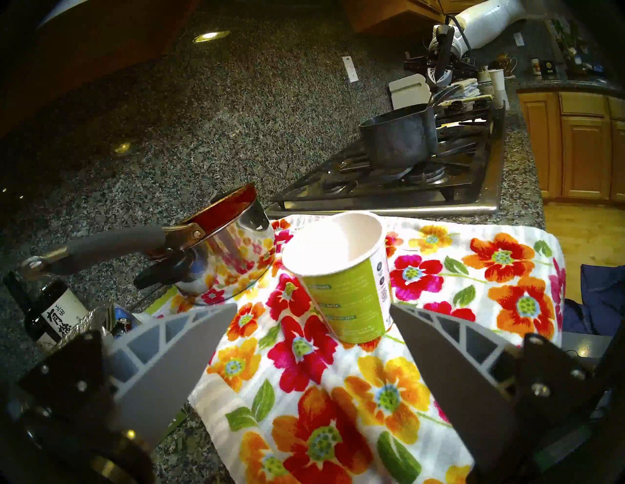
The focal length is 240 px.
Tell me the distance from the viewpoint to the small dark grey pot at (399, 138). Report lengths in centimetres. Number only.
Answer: 40.3
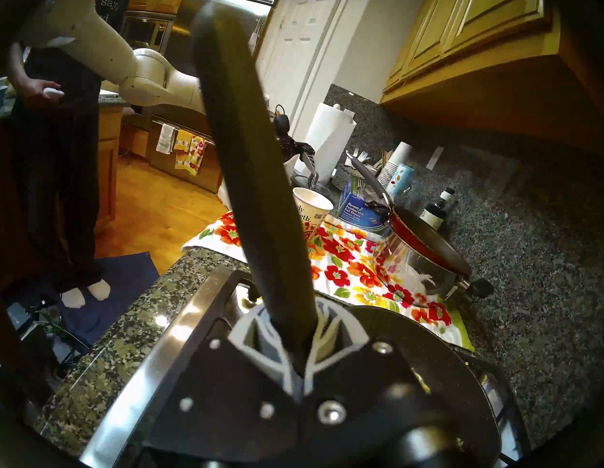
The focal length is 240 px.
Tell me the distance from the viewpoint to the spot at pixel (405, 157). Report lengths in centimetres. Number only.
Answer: 106.1
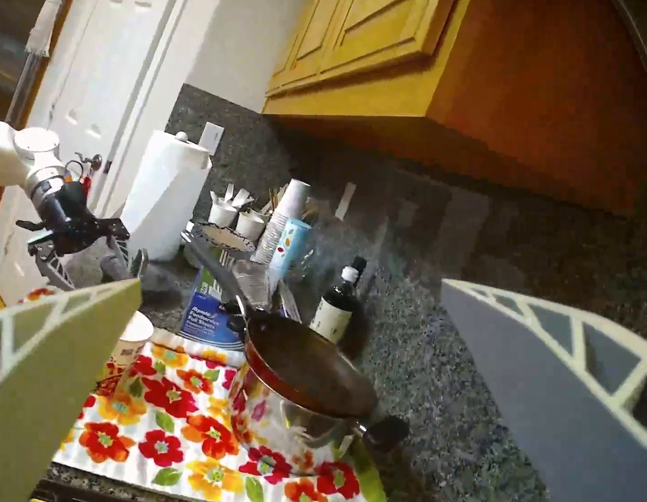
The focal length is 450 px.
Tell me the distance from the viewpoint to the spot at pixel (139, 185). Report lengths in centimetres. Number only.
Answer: 99.3
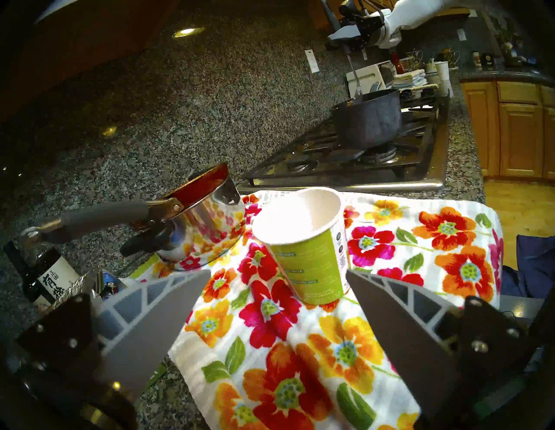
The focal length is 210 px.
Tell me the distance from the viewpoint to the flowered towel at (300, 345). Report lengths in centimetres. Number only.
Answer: 17.5
